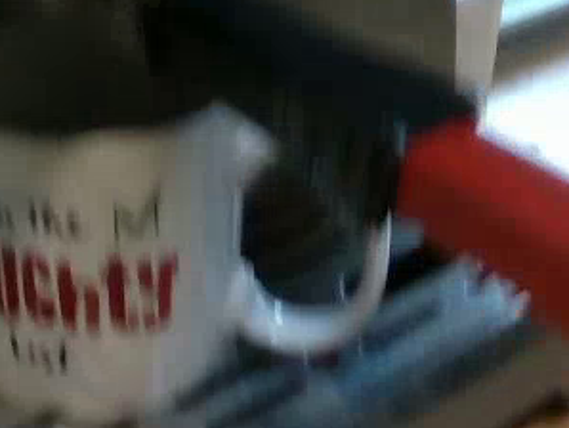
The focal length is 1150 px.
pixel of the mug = (75, 239)
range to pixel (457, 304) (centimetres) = 38
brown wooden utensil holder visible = N
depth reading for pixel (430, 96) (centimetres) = 20
